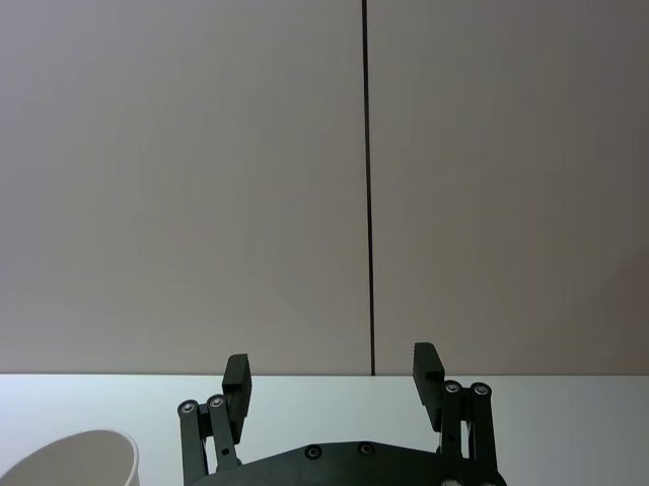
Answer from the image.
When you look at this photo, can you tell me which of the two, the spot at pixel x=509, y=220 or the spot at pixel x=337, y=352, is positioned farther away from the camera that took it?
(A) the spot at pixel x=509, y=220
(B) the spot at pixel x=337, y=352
(B)

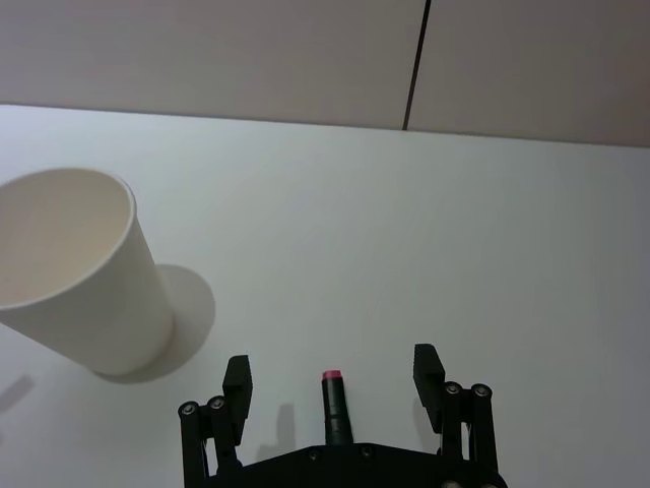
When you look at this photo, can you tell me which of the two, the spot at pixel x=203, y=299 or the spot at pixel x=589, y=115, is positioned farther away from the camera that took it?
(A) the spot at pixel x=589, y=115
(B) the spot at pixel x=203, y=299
(A)

